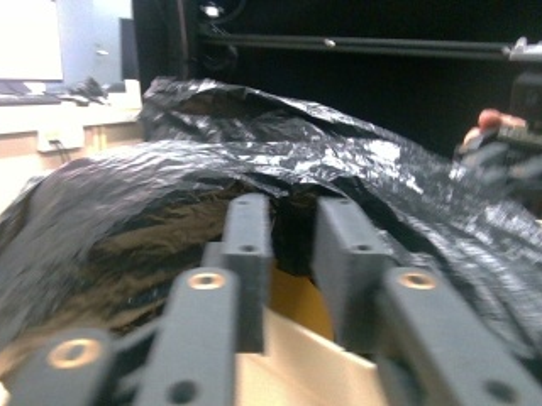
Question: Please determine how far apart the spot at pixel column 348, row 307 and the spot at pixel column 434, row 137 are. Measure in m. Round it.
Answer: 1.17 m.

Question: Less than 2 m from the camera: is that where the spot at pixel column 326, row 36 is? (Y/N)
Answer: Y.

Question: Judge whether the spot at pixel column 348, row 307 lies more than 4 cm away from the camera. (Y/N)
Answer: Y.

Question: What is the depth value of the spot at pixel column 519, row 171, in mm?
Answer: 240 mm.

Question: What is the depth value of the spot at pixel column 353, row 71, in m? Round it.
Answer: 1.21 m.

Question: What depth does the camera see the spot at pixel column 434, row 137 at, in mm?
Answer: 1122 mm.

